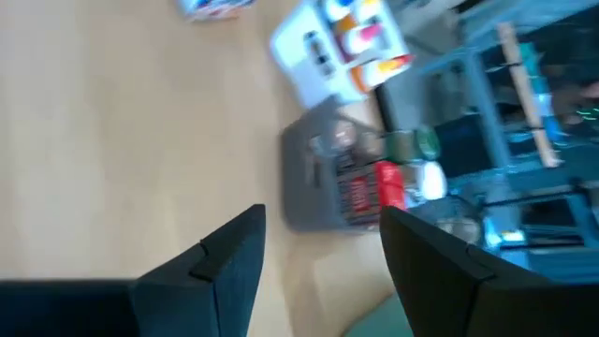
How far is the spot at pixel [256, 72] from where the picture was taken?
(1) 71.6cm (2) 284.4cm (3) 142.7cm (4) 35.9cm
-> 4
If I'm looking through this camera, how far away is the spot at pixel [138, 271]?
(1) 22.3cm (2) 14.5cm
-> 1
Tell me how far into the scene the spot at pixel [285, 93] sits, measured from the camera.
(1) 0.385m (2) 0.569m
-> 1
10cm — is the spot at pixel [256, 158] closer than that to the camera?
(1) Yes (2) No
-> 2
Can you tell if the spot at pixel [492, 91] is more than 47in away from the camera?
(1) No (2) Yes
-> 2
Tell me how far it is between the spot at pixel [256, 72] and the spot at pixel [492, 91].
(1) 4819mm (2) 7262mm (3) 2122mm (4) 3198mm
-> 4
